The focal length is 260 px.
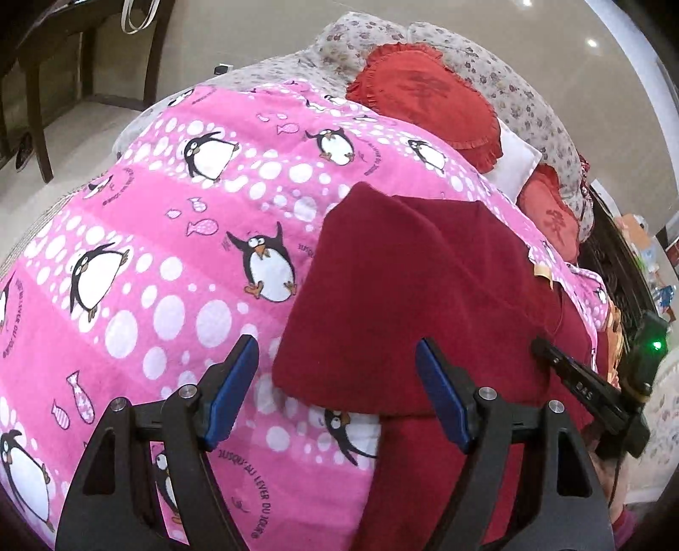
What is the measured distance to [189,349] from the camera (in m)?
0.113

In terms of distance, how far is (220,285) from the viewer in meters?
0.133

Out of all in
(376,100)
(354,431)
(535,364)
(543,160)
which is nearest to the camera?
(354,431)

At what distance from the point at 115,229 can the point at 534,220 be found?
3.308ft

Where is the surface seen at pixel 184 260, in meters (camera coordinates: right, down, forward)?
(-0.084, -0.009, 0.129)

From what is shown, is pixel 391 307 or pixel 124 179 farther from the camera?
pixel 124 179

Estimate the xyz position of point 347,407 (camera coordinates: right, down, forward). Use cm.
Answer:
(0.6, 7.0, 13.0)

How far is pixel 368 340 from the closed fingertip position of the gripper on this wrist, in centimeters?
1.8

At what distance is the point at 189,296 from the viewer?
0.122 meters

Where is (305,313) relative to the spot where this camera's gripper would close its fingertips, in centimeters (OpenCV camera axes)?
(-1.6, -1.6, 0.7)

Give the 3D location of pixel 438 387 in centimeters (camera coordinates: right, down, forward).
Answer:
(3.6, 3.9, 8.2)

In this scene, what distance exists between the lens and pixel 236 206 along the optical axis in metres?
0.169

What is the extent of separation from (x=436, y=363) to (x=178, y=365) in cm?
11.7

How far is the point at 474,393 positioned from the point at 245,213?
16.6 centimetres

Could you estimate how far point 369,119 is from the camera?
0.304 metres

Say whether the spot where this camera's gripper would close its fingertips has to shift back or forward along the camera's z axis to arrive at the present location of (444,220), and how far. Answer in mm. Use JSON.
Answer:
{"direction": "forward", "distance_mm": 73}

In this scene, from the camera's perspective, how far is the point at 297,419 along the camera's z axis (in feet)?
0.424

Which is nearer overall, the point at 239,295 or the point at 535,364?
the point at 239,295

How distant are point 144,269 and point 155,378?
0.059m

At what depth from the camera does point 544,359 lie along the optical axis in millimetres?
169

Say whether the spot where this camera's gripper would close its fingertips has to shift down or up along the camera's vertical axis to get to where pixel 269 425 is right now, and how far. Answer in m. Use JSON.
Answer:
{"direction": "down", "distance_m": 0.044}

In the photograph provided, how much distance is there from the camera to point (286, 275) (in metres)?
0.160

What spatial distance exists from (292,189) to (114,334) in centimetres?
15.7

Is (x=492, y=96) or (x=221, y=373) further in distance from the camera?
(x=492, y=96)

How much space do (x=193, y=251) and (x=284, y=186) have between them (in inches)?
3.49

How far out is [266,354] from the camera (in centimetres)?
13.4

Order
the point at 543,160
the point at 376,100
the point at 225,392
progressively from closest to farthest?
the point at 225,392
the point at 376,100
the point at 543,160
